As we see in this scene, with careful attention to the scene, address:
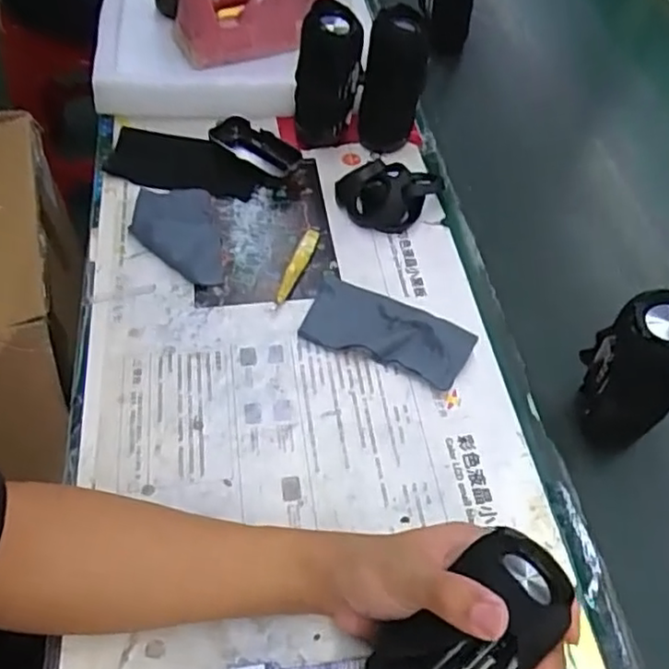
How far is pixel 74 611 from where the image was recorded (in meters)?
0.413

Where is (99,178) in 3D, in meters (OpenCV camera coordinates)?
(-0.263, -0.175, 0.716)

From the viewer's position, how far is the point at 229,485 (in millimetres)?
510

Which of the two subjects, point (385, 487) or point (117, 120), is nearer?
point (385, 487)

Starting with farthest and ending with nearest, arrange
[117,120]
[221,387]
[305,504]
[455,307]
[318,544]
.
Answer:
[117,120] → [455,307] → [221,387] → [305,504] → [318,544]

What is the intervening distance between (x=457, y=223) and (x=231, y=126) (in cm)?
29.0

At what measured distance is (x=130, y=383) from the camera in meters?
0.562

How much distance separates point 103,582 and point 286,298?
0.309 m

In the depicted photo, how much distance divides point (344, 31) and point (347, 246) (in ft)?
0.736

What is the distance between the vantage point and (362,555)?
1.306 ft

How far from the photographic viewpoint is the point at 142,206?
68.3cm

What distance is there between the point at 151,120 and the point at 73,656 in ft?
1.975

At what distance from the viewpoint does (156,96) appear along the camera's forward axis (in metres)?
0.791

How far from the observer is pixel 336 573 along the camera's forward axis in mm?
398

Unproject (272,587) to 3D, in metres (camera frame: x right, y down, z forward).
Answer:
(-0.040, 0.164, 0.413)

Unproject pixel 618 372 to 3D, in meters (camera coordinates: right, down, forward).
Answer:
(0.217, 0.029, 0.487)

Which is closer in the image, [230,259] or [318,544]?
[318,544]

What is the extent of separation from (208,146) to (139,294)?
225mm

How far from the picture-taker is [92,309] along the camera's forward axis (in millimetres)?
610

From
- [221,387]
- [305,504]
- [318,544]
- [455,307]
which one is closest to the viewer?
[318,544]

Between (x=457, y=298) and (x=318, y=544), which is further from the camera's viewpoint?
(x=457, y=298)

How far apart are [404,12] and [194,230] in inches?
12.43

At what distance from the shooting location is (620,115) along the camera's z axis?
1.240 meters
